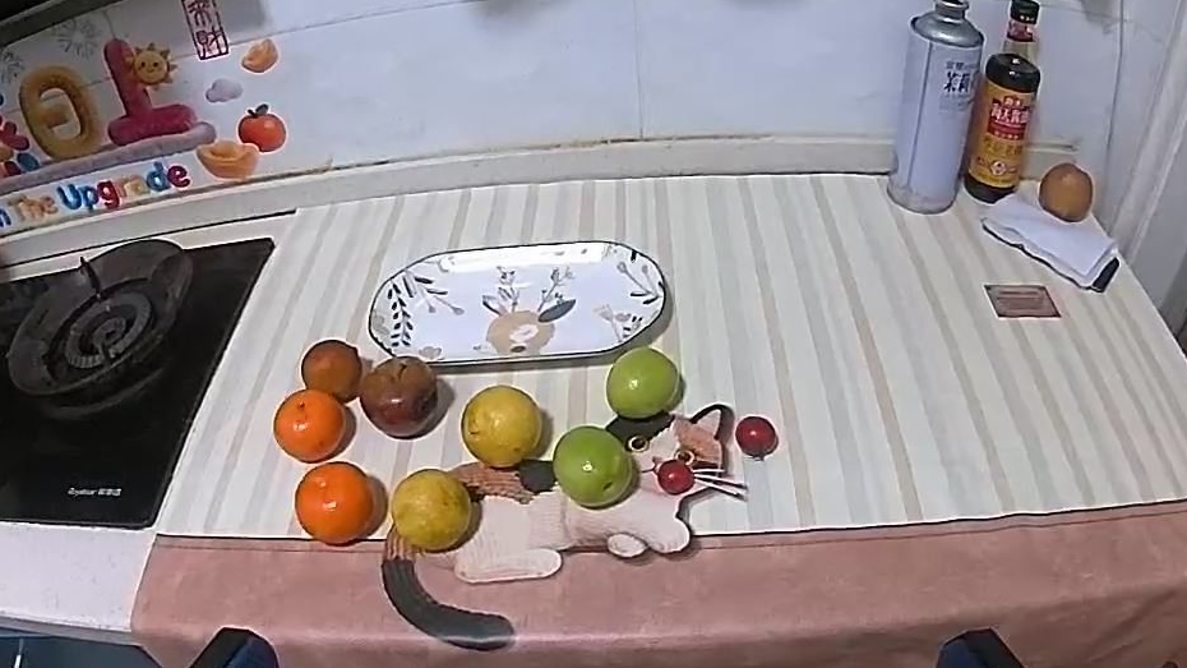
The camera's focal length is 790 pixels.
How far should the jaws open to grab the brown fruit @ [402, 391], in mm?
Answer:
That'd be about 64 millimeters.
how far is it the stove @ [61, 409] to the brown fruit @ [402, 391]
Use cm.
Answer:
Roughly 42.1 centimeters.
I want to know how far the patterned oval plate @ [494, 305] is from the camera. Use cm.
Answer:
The patterned oval plate @ [494, 305] sits about 74.5 centimeters away.
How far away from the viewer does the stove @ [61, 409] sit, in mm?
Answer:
It's 693 millimeters away.
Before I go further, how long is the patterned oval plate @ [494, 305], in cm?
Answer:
28.1 centimeters or so.
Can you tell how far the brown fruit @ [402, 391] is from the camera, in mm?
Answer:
The brown fruit @ [402, 391] sits about 620 millimeters away.
